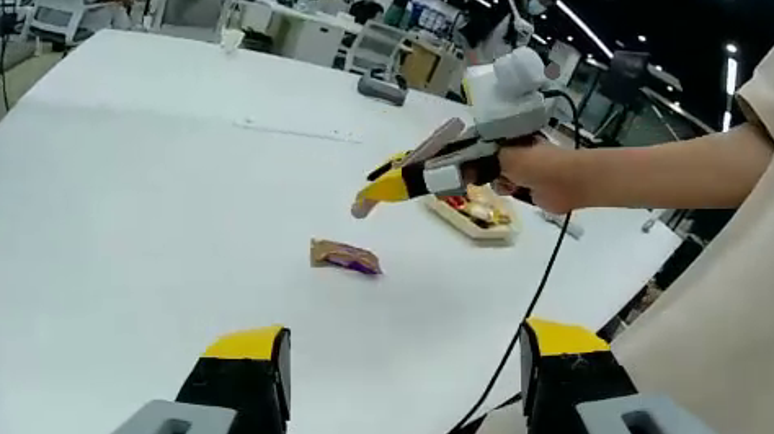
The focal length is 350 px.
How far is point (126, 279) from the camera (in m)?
0.238
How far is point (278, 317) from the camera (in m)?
0.296
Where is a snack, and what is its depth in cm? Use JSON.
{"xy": [325, 253], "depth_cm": 39.8}
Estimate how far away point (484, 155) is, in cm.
29.2
